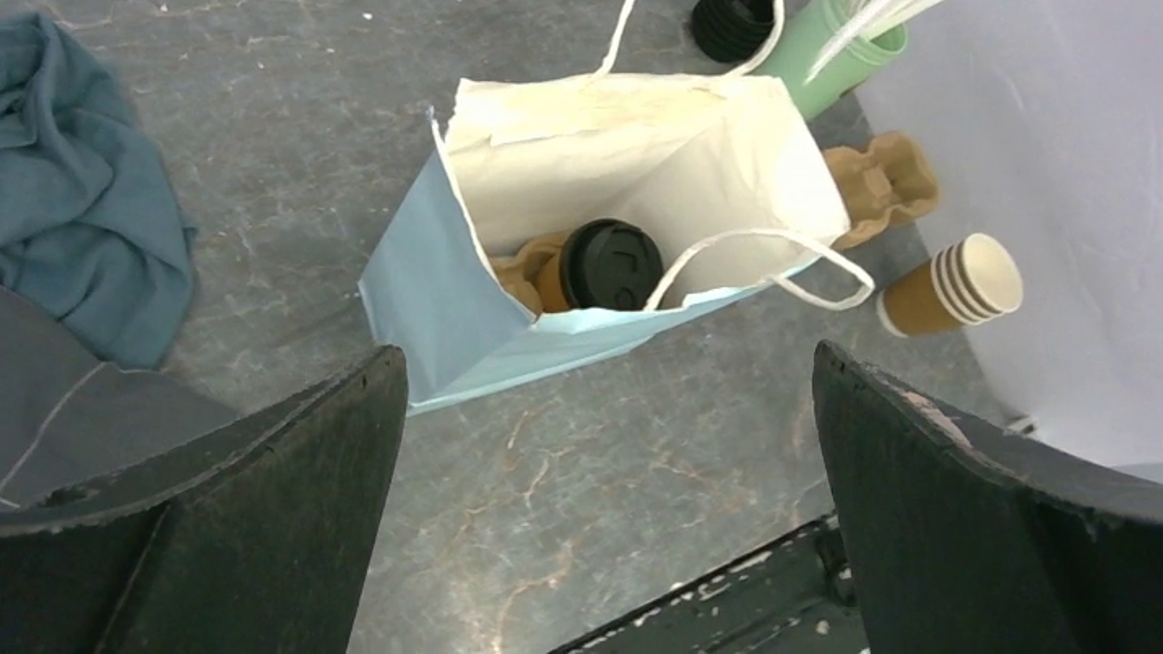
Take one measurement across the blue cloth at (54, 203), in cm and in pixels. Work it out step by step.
Actual size ~ 17.1 cm
Edges: (54, 23), (54, 315)
Size in pixels = 315 - 23 = 292 px
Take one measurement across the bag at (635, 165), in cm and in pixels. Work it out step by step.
Actual size ~ 28.1 cm
Edges: (378, 246), (799, 115)
Size in pixels = sqrt((799 - 378)**2 + (246 - 115)**2) = 441 px
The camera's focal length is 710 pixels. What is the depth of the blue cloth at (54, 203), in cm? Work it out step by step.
Depth = focal length * actual size / size in pixels = 710 * 17.1 / 292 = 41.6 cm
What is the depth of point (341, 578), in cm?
11.1
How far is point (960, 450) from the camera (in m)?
0.086
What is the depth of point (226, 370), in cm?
47.2
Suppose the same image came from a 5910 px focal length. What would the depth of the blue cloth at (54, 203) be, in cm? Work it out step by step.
Depth = focal length * actual size / size in pixels = 5910 * 17.1 / 292 = 346.1 cm
